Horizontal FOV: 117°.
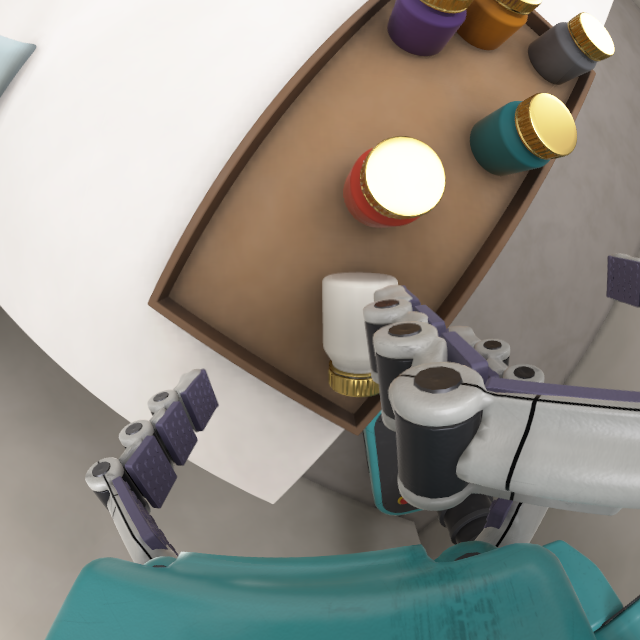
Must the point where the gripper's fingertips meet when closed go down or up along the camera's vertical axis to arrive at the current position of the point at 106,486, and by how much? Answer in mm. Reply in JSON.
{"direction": "down", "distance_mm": 28}

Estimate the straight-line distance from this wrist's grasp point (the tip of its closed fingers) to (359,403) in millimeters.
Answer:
156

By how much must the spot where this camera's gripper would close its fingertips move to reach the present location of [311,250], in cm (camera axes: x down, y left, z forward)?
(-8.1, 0.9, 10.4)

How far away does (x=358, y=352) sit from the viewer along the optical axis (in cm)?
21.6

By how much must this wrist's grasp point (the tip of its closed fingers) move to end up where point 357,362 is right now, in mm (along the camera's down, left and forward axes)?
(6, -24, 72)

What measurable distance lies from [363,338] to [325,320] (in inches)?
1.27

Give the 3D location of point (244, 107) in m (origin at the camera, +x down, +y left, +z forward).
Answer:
(-0.182, 0.065, 0.222)

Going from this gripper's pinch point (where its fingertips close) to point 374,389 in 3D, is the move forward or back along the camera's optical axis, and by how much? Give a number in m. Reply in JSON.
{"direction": "forward", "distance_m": 0.083}

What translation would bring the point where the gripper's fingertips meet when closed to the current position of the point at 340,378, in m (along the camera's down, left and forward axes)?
(0.020, -0.013, 0.085)

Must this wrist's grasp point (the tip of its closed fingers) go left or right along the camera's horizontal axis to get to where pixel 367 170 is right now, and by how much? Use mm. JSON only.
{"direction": "right", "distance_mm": 23}

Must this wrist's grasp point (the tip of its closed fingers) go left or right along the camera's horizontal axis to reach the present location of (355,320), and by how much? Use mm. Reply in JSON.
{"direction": "right", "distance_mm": 22}

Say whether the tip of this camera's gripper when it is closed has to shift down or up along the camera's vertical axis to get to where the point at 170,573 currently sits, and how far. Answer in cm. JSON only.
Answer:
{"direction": "down", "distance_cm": 1.8}

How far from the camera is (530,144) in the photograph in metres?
0.157

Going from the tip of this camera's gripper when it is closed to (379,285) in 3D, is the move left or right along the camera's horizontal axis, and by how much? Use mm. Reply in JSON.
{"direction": "right", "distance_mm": 37}

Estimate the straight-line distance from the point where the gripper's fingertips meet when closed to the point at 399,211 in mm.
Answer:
93

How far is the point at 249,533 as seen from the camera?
2.673 feet

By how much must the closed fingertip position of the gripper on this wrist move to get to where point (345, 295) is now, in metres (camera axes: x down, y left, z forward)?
(-0.041, -0.015, 0.060)

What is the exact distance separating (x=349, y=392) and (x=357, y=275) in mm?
88

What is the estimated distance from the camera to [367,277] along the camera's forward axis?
0.722ft

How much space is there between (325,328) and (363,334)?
3.1 centimetres
